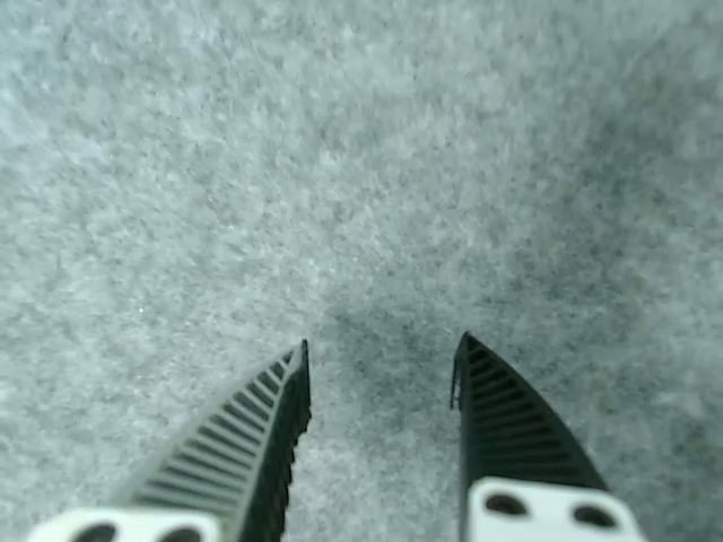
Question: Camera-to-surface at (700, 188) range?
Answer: 12.5 cm.

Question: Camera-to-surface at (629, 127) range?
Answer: 12.6 cm.

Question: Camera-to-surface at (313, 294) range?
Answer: 14.0 cm.

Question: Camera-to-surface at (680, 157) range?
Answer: 12.5 cm.

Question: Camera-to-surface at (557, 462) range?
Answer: 8.0 cm.

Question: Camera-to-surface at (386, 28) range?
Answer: 12.9 cm.

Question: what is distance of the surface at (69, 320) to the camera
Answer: 14.8 cm.

